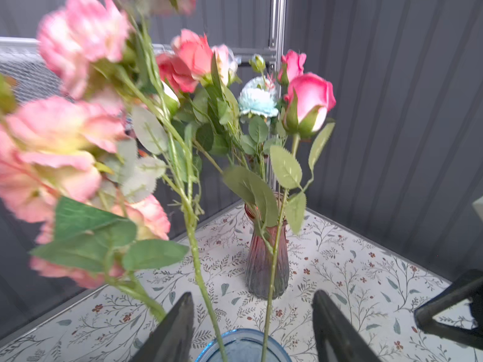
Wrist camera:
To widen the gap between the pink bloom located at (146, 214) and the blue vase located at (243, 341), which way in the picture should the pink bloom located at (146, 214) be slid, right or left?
left
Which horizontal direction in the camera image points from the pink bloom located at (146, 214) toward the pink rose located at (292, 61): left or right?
right
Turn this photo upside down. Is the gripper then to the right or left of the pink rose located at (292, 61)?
right
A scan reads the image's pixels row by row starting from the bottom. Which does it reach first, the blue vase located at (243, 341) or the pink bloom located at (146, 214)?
the blue vase
